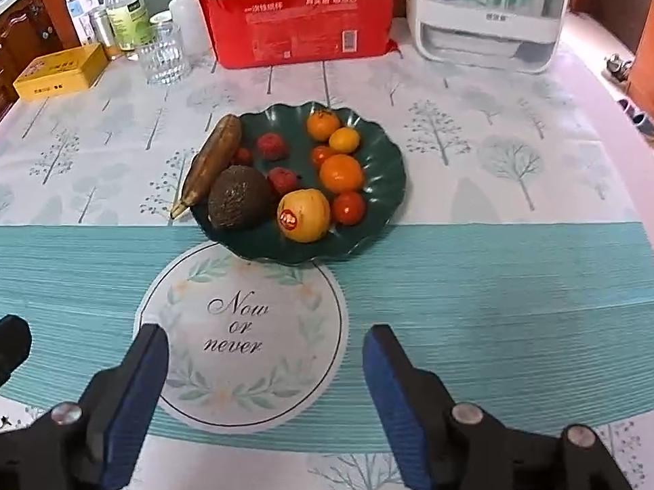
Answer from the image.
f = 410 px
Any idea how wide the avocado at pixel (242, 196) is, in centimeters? 6.7 cm or so.
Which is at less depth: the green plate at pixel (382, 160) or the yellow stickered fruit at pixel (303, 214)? The nearer one is the yellow stickered fruit.
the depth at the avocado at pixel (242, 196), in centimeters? Close to 40.3 cm.
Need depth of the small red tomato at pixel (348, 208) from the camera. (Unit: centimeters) It's roughly 40.7 cm from the lens.
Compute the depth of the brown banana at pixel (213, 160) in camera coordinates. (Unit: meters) Its depth is about 0.430 m.
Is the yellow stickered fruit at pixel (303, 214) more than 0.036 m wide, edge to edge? Yep
